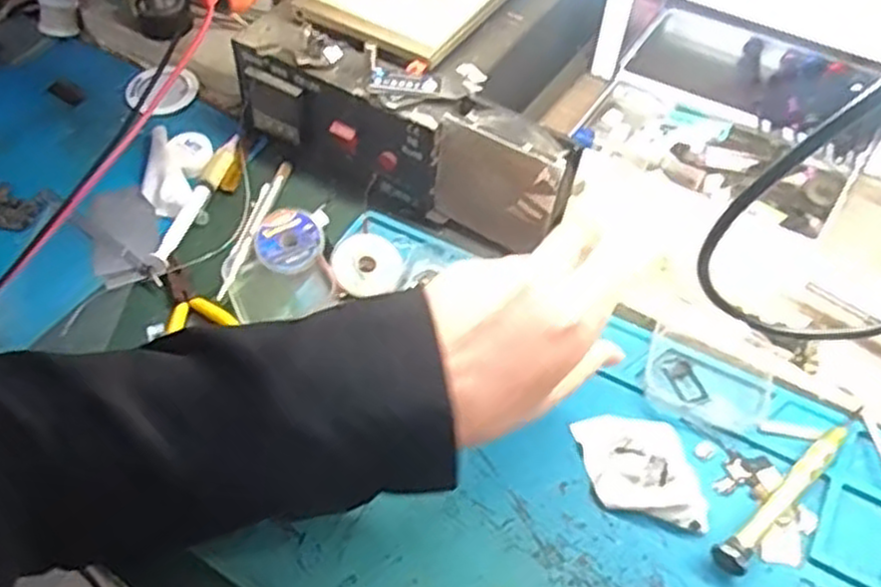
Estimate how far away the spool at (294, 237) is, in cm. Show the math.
Edge pixels: (252, 242), (326, 242)
Physical size across the line of sight ≈ 4.9 cm
Size in pixels = 326 - 252 = 74 px
Focal length ≈ 760 px
Distance from the camera = focal length * physical size / size in pixels = 760 * 4.9 / 74 = 50.3 cm
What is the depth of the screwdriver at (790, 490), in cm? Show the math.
Edge pixels: (847, 422), (726, 572)
Physical size across the line of sight ≈ 9.7 cm
Size in pixels = sqrt((847 - 726)^2 + (572 - 422)^2) = 193 px
Distance from the camera = focal length * physical size / size in pixels = 760 * 9.7 / 193 = 38.2 cm
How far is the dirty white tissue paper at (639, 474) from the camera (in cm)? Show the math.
Edge pixels: (571, 425), (706, 530)
Physical size across the line of sight ≈ 8.9 cm
Size in pixels = sqrt((706 - 571)^2 + (530 - 425)^2) = 171 px
Distance from the camera = focal length * physical size / size in pixels = 760 * 8.9 / 171 = 39.6 cm
